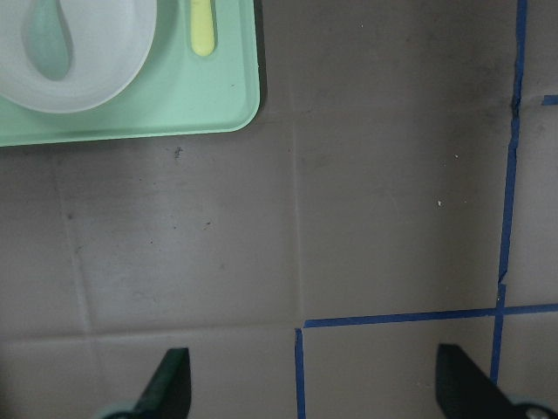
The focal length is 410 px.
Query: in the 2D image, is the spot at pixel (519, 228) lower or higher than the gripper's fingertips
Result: In the 2D image, the spot at pixel (519, 228) appears higher than the gripper's fingertips.
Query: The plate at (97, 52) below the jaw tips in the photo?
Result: No.
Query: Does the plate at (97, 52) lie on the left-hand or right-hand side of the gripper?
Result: I'm going with left.
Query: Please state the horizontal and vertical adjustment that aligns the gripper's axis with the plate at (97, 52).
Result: Go 0.193 metres left and 0.186 metres up.
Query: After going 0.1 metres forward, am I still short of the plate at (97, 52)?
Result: Yes
